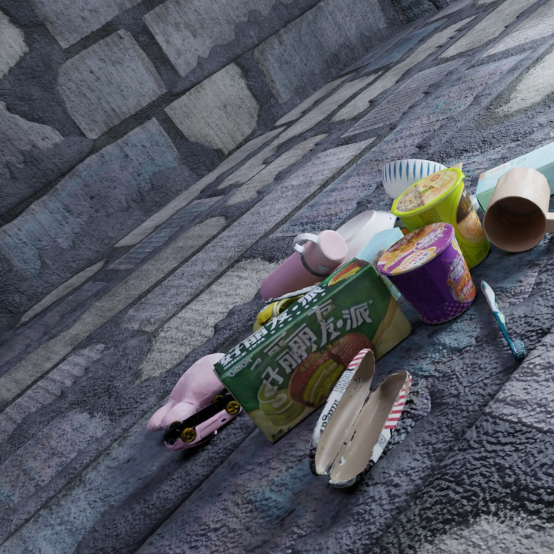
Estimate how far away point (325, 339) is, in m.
0.879
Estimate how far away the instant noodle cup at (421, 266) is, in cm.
91.7
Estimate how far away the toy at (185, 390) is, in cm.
107.8
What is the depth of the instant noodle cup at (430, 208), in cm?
99.8
